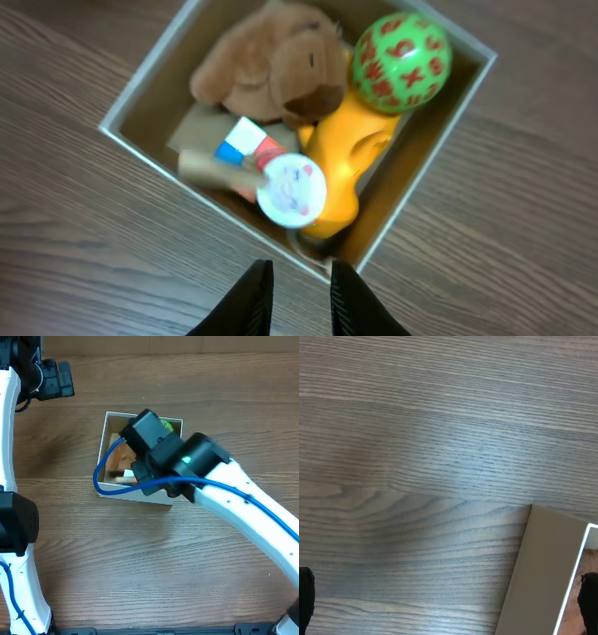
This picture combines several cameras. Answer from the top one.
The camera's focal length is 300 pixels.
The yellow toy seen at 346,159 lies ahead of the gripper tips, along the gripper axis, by fourteen centimetres.
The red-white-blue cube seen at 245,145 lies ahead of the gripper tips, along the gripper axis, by fifteen centimetres.
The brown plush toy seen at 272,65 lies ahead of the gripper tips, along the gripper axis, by fourteen centimetres.
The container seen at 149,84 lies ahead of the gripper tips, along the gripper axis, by fourteen centimetres.
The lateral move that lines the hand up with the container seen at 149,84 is ten centimetres to the left.
